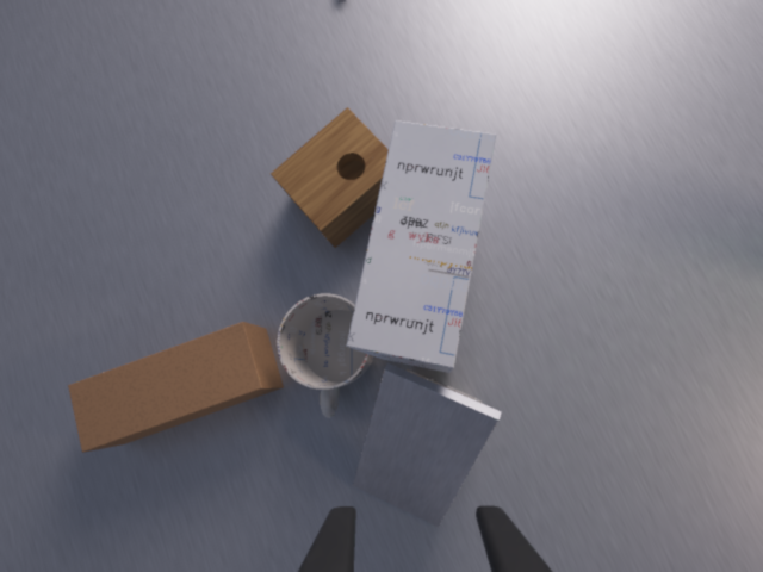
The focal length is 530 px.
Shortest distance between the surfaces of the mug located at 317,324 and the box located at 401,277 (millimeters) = 5
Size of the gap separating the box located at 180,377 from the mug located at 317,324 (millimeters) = 27
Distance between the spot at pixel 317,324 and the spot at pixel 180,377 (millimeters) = 151
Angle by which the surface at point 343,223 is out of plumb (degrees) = 0
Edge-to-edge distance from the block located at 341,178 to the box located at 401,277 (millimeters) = 29
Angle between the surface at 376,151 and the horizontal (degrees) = 0
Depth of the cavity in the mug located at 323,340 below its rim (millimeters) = 71
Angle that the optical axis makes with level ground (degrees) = 78
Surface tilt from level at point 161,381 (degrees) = 0
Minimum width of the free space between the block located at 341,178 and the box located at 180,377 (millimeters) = 120
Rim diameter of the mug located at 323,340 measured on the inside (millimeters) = 89
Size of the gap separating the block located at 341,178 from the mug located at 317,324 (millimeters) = 66
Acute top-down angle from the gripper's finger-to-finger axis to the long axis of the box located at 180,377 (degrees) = 19
